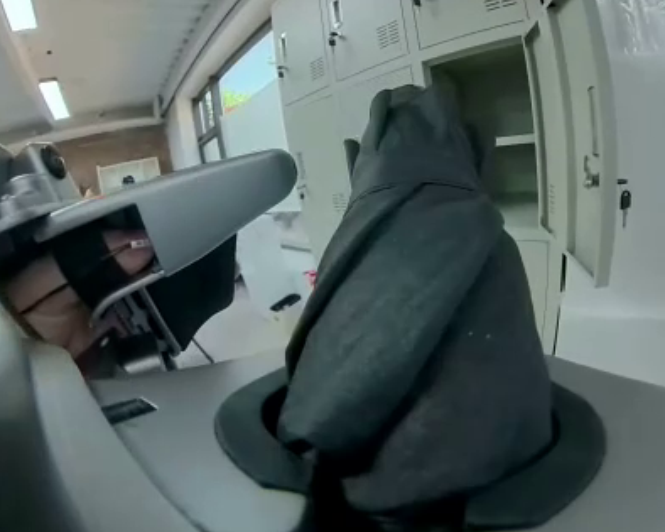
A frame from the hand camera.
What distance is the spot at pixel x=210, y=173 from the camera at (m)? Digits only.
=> 0.103
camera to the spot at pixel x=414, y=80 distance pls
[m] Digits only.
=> 0.471
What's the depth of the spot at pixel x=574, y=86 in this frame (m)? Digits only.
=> 0.176
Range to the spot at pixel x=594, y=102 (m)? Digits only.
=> 0.142
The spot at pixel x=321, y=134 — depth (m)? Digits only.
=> 0.772
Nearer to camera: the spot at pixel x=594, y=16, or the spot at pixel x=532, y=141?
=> spot at pixel x=594, y=16
